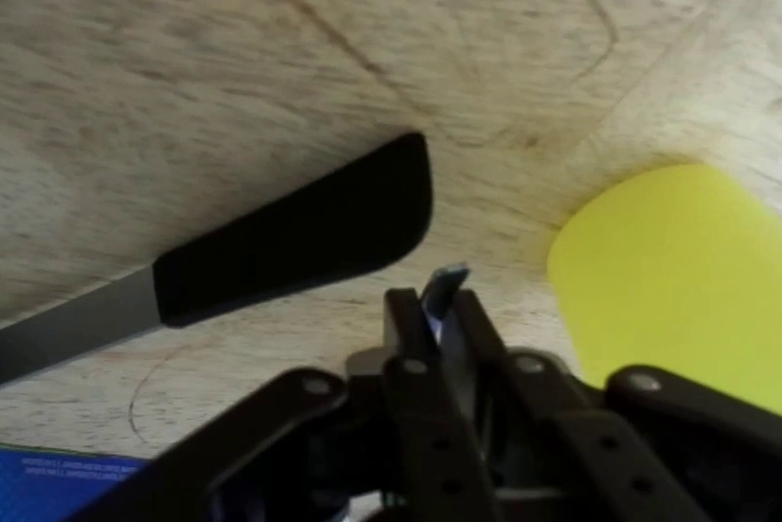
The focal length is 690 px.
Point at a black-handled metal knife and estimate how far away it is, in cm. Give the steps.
Location: (345, 225)
Edges: (17, 379), (431, 183)
Apparent span = sqrt((431 - 17)^2 + (379 - 183)^2) = 458 px
Actual span ≈ 10.9 cm
Depth = focal length * actual span / apparent span = 690 * 10.9 / 458 = 16.4 cm
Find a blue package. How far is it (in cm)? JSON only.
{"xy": [33, 484], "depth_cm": 22.4}
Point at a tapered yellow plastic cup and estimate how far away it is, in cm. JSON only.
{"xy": [702, 297], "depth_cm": 15.6}
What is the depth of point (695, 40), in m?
0.15
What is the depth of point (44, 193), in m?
0.14
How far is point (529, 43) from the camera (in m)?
0.14
